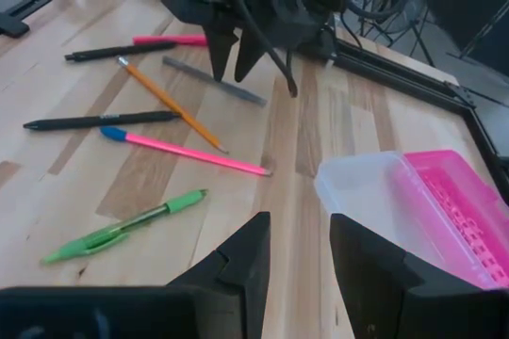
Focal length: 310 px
<question>To approach the grey pen seen at (194,72) from the side facing the green pen seen at (106,236), do I come in from the right or left, in the camera view?</question>
<answer>Left.</answer>
<question>Shove the green pen seen at (106,236) toward the grey pen seen at (194,72): does it go right or left in this picture?</question>
<answer>Right.</answer>
<question>Would an on-camera flash light the green pen seen at (106,236) less strongly than the grey pen seen at (194,72)?</question>
<answer>No.</answer>
